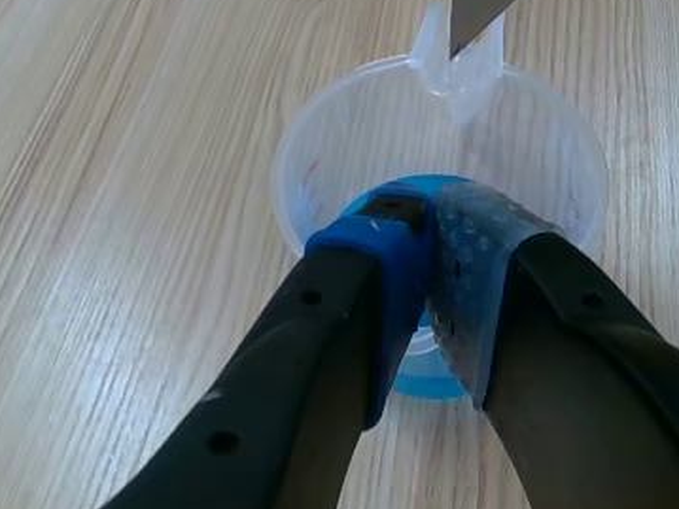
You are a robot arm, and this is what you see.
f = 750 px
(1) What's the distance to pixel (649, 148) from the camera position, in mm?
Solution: About 312 millimeters from the camera.
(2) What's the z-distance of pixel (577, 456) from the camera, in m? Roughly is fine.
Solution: Maybe 0.08 meters.
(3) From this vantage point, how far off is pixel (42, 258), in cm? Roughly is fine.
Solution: I'd estimate 31 centimeters.
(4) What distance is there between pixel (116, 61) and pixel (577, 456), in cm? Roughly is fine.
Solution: Looks like 34 centimeters.
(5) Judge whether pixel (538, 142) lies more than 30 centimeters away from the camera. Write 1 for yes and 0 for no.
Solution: 0
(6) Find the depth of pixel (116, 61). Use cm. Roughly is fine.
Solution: Looks like 37 centimeters.
